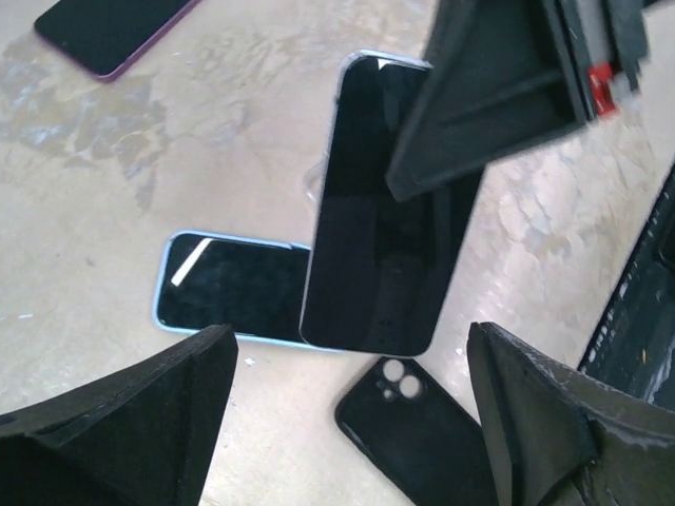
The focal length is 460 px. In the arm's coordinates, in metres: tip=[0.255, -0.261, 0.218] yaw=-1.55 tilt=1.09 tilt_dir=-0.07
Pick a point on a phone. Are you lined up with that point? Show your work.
Phone: pixel (387, 241)
Going straight down, the gripper lands at: (331, 349)
Offset right in the image ≈ 0.021 m
Offset up in the image ≈ 0.047 m
Image right, in the arm's axes = (cos(yaw), sin(yaw)) = (cos(-1.55), sin(-1.55)) = (0.021, -1.000)
Image up, in the arm's axes = (-sin(yaw), cos(yaw)) = (1.000, 0.021)
Move = offset right × image right + offset up × image up = 0.021 × (0.021, -1.000) + 0.047 × (1.000, 0.021) = (0.047, -0.020) m
Goal = tip + move = (0.255, -0.261) + (0.047, -0.020) = (0.302, -0.281) m
Distance to move = √(0.047² + (-0.020)²) = 0.051 m
Lined up (within 0.02 m)? 0.051 ≥ 0.02, so no
